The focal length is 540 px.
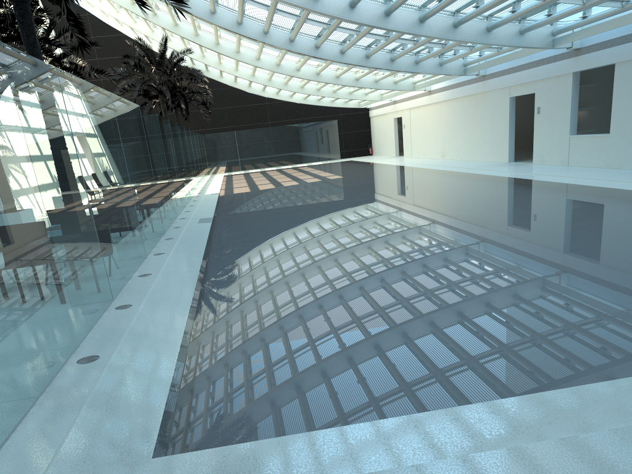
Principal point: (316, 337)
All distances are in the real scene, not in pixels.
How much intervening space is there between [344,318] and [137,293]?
3126mm

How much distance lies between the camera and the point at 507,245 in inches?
295

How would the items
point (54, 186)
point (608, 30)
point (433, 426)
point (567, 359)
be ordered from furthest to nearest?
point (608, 30)
point (54, 186)
point (567, 359)
point (433, 426)

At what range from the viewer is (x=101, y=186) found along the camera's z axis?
23.0ft

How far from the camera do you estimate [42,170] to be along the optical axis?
4.95 meters

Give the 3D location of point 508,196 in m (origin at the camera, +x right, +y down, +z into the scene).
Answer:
(4.30, -3.14, 12.03)

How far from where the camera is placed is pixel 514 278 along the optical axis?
5.95 meters

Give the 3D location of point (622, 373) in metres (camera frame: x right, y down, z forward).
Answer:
(2.04, 0.24, 3.58)

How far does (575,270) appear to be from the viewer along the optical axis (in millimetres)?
5973

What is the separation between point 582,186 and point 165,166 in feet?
33.3

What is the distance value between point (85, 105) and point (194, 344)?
3929 millimetres

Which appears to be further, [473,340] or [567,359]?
[473,340]

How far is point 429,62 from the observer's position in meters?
20.4

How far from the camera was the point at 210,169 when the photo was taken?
3689cm

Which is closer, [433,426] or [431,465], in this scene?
[431,465]

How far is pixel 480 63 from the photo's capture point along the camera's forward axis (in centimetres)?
1936

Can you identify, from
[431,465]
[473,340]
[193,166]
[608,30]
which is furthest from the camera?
[193,166]

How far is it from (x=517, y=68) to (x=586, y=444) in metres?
19.4

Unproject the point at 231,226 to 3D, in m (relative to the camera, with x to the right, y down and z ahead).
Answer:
(-1.91, -2.50, 12.21)

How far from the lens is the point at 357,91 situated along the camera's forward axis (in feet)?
99.0

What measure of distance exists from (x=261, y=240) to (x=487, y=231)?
402 centimetres

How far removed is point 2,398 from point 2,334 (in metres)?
0.45

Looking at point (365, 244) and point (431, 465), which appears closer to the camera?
point (431, 465)
